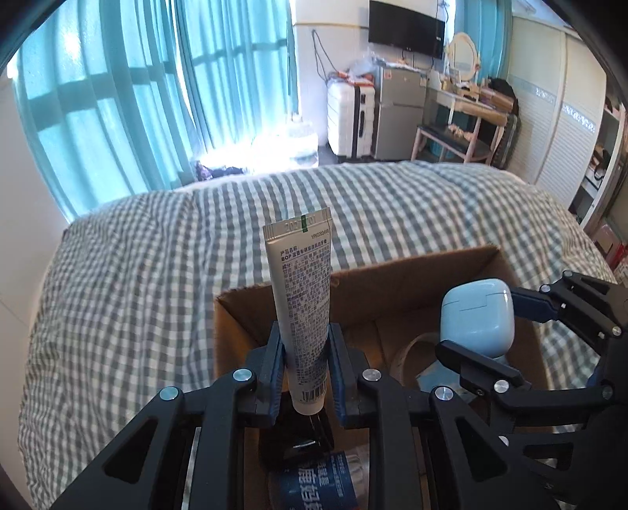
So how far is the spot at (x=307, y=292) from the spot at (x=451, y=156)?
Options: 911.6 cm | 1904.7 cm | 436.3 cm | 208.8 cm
208.8 cm
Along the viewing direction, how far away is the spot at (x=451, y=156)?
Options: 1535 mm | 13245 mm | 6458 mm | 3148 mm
1535 mm
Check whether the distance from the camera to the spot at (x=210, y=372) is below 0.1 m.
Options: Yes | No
No
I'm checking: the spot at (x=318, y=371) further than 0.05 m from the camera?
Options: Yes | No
Yes
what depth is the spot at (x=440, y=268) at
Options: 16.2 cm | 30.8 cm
16.2 cm
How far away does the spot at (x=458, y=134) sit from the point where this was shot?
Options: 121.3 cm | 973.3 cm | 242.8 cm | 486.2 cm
121.3 cm
